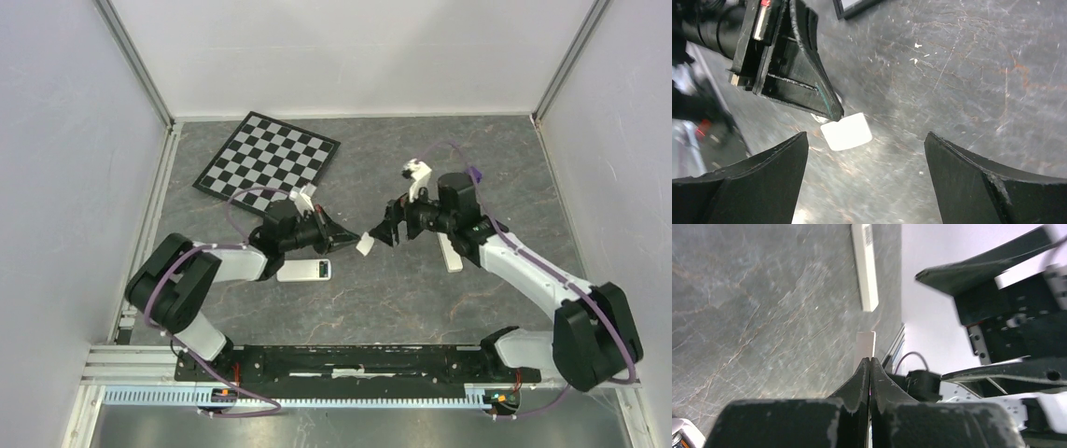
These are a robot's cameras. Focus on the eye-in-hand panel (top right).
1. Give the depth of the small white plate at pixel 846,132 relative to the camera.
Its depth is about 0.208 m.
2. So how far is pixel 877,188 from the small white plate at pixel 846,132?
About 0.120 m apart.
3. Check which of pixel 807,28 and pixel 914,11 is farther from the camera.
It's pixel 914,11.
